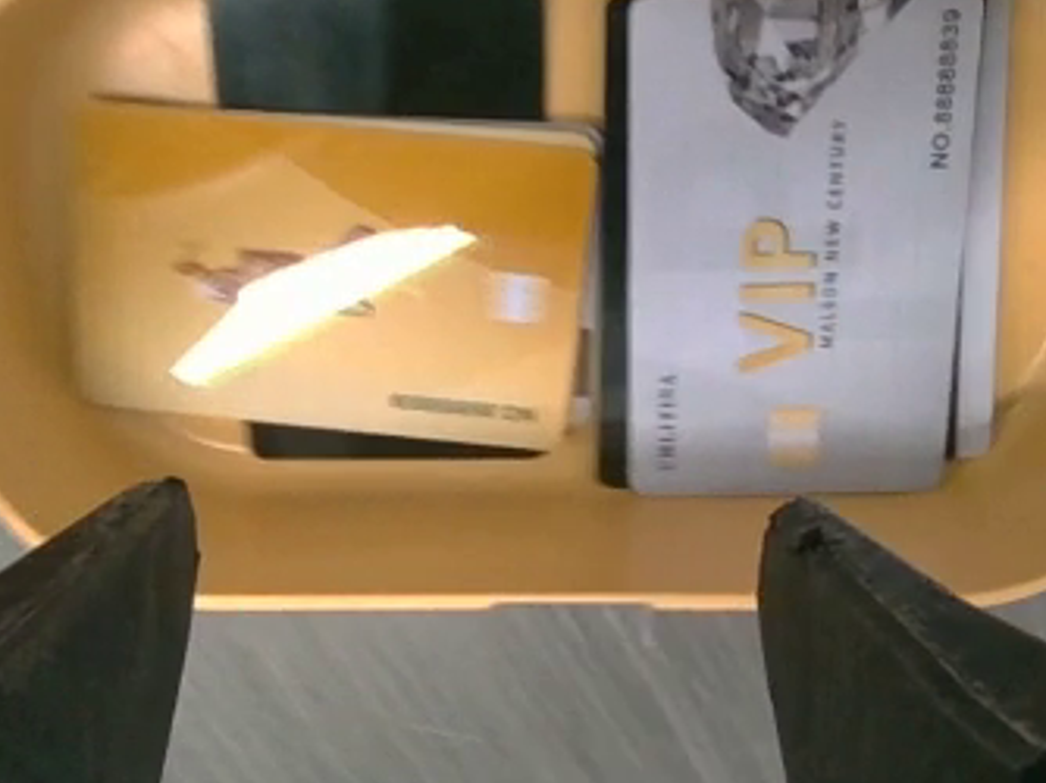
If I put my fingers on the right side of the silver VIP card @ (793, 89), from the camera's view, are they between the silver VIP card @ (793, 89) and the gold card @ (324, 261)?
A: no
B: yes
A: no

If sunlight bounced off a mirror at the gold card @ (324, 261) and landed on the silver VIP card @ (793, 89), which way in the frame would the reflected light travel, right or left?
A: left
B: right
B: right

